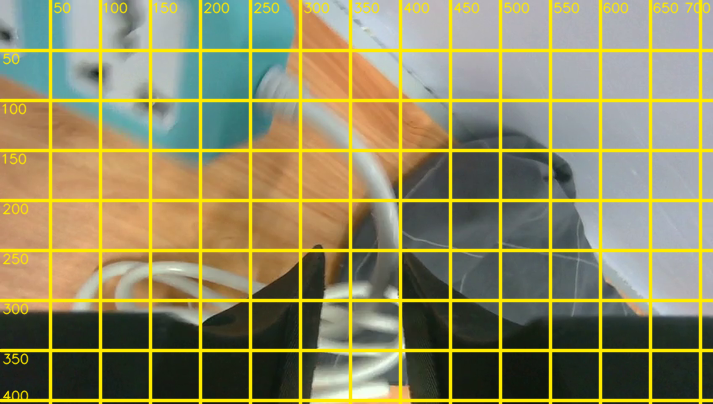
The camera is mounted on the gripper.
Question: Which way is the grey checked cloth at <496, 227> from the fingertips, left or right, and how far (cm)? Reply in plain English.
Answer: 8.6 cm right.

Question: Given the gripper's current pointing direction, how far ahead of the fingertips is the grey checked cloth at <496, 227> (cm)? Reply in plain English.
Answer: About 6.0 cm along the axis.

